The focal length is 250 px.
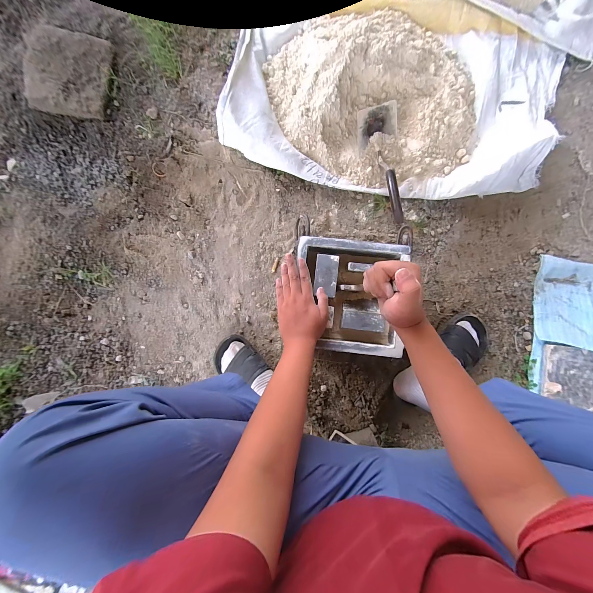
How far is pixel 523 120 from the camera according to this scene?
63.6 cm

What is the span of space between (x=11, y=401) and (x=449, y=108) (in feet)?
4.377

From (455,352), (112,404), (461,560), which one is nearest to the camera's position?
(461,560)

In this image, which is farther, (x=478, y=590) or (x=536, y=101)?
(x=536, y=101)

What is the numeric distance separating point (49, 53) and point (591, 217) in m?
1.469

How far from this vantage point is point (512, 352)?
2.177ft

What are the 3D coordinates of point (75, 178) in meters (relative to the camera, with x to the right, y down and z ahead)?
(-0.614, -0.327, 0.696)

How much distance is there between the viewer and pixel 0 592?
64.3 cm

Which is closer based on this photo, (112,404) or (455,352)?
(112,404)

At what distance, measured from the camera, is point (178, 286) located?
0.688 m

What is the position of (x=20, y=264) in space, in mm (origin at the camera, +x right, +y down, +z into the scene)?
(-739, -85, 674)

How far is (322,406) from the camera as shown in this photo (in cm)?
64.8

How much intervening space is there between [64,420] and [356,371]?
1.863 feet

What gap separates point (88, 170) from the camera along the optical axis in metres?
0.693

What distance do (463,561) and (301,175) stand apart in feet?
2.324

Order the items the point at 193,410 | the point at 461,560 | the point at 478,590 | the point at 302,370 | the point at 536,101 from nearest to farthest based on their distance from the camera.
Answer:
the point at 478,590
the point at 461,560
the point at 193,410
the point at 302,370
the point at 536,101

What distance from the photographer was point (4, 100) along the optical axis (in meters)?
0.695

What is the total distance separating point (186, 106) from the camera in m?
0.691

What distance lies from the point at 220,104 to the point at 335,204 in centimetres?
36.3

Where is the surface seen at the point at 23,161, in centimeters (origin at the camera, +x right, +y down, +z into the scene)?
(-78.1, -38.6, 71.8)

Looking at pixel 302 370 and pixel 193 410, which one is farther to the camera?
pixel 302 370

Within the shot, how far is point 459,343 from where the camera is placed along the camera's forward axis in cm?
59.7

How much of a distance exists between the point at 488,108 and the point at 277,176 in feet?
1.947
